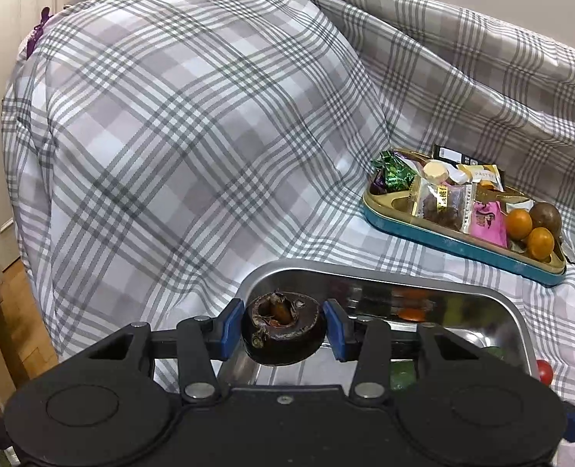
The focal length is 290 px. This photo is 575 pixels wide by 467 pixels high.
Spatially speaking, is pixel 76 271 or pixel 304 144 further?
pixel 304 144

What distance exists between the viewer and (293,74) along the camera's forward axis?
0.307 m

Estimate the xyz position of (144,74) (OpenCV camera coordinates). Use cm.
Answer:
(-12.9, -14.4, 20.7)

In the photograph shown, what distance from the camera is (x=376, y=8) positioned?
1.116ft

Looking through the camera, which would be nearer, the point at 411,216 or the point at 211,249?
the point at 211,249

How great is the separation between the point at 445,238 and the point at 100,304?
35.0 centimetres

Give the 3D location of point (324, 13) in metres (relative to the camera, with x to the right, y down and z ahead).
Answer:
(0.064, -0.384, 0.390)

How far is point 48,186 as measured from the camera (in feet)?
0.541

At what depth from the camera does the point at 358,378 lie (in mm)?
65

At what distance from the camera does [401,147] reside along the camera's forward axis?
0.455m

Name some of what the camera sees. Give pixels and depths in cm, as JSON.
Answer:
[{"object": "grey-and-white checked cloth", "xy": [190, 149], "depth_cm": 22.7}]

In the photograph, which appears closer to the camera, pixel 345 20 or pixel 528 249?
pixel 528 249

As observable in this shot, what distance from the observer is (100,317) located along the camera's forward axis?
0.193 meters

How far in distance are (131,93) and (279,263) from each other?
19.9 cm

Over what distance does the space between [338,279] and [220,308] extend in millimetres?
110

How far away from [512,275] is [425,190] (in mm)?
151

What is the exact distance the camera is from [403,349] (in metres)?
0.090

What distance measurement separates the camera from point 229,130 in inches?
9.83
